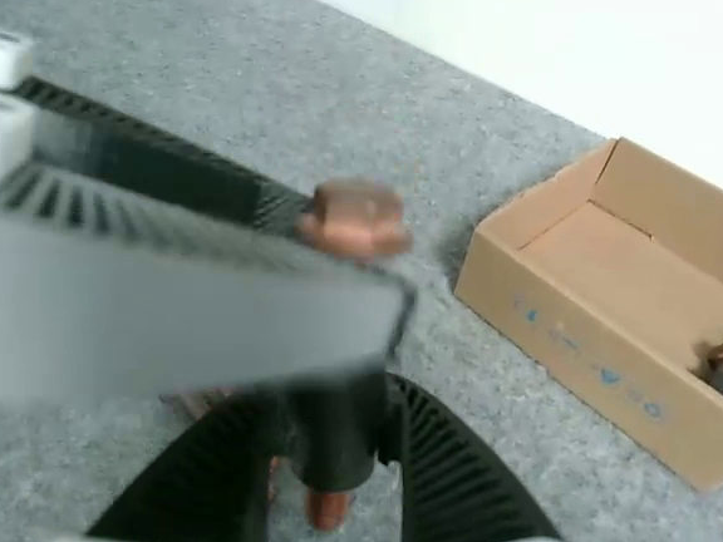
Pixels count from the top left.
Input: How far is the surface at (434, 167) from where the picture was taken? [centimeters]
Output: 41.6
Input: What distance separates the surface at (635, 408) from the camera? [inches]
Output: 10.0
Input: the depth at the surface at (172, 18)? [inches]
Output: 21.8
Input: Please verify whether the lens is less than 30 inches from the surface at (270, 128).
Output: yes
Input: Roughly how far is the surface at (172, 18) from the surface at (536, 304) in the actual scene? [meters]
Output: 0.466
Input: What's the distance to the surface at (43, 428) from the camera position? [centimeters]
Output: 24.0
